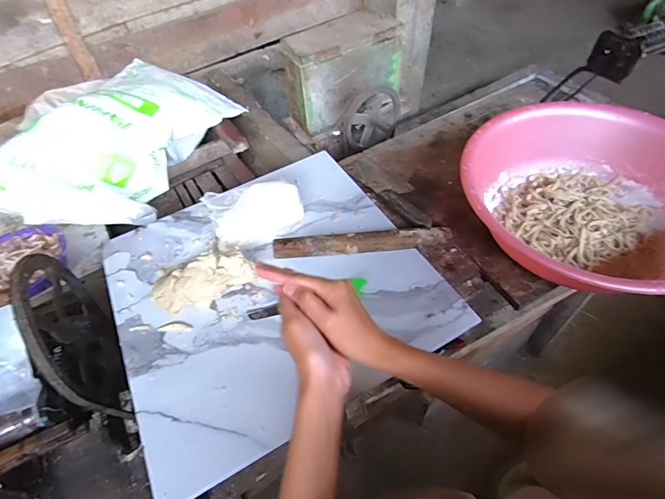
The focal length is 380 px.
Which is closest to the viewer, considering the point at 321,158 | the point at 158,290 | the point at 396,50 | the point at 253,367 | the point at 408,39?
the point at 253,367

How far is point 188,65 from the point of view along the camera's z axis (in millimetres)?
1597

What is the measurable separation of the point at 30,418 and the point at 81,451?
24.2 cm

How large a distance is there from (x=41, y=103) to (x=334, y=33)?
3.503ft

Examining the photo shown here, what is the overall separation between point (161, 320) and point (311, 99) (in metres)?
0.76

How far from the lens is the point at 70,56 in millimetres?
1336

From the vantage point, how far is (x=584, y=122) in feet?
2.37

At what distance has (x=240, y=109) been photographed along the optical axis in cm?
128.3

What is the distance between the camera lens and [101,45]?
1385 mm

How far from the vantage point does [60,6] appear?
1.25m

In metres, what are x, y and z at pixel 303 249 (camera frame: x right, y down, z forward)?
(-0.048, 0.000, 0.645)

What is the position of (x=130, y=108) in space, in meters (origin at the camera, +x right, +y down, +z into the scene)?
(-0.558, -0.389, 1.058)

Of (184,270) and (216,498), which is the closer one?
(184,270)

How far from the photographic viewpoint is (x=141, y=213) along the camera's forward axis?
1.02 m

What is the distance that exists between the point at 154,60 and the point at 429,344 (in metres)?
1.56

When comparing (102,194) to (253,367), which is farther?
(102,194)

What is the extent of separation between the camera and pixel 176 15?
4.829 feet

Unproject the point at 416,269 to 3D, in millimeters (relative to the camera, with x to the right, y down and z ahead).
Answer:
(142, 34, 644)

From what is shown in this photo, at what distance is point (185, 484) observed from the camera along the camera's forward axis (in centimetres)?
47.7

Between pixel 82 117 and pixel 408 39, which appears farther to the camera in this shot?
pixel 408 39

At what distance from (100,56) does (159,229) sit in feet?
3.47

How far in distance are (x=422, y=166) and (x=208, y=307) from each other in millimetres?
515

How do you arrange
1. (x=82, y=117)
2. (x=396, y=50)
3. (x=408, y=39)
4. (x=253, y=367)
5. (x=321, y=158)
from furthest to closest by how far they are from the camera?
(x=408, y=39)
(x=396, y=50)
(x=82, y=117)
(x=321, y=158)
(x=253, y=367)
